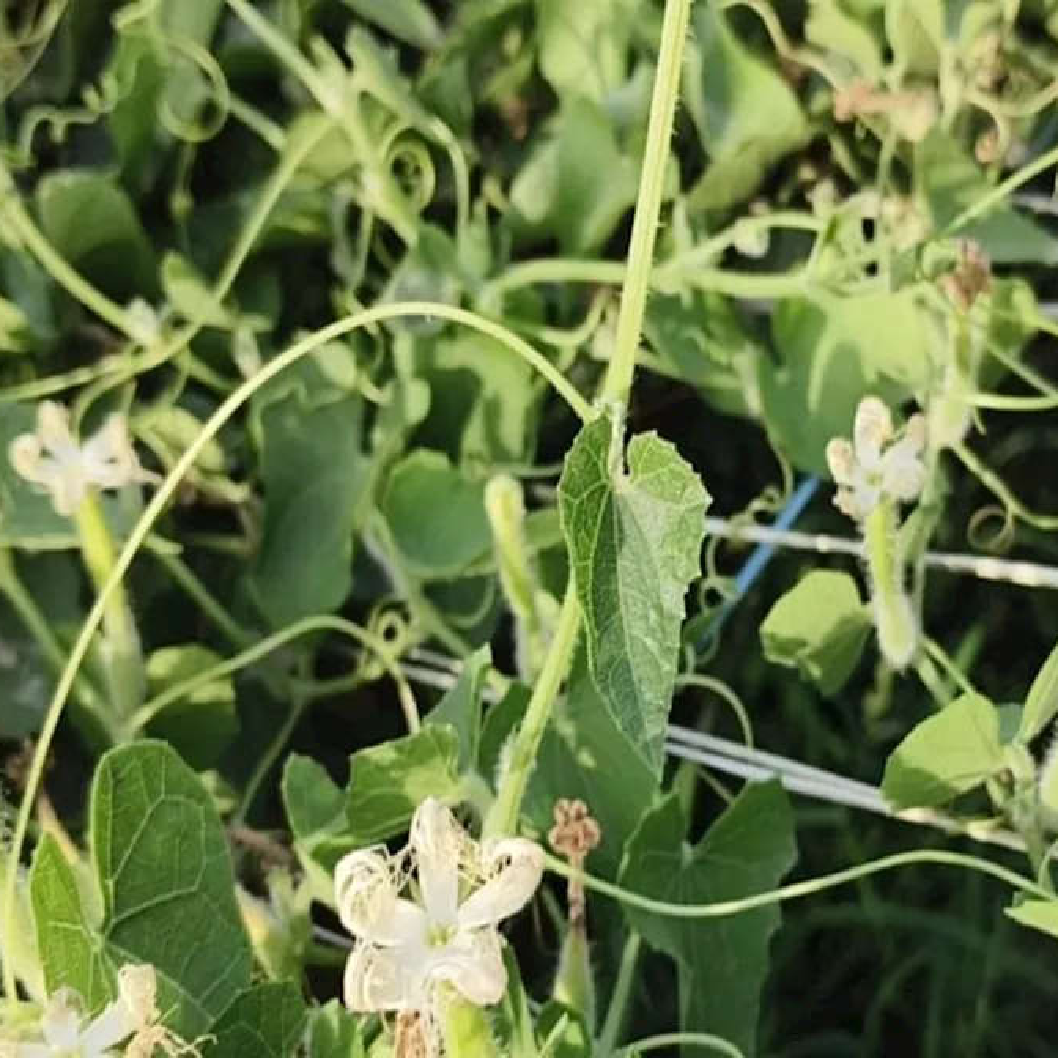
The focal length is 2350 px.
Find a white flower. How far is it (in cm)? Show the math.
Location: (435, 923)
Edges: (355, 1009), (501, 839)
Size in pixels = sqrt((501 - 355)^2 + (1009 - 839)^2) = 224 px
Actual size: about 3.8 cm
Depth = focal length * actual size / size in pixels = 2350 * 3.8 / 224 = 39.9 cm
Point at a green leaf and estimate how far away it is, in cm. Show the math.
Location: (635, 569)
Edges: (614, 408), (643, 758)
Size in pixels = sqrt((643 - 614)^2 + (758 - 408)^2) = 351 px
Actual size: about 6.3 cm
Depth = focal length * actual size / size in pixels = 2350 * 6.3 / 351 = 42.2 cm
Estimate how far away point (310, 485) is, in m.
0.623
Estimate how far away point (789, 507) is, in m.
0.617
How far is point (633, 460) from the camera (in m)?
0.428
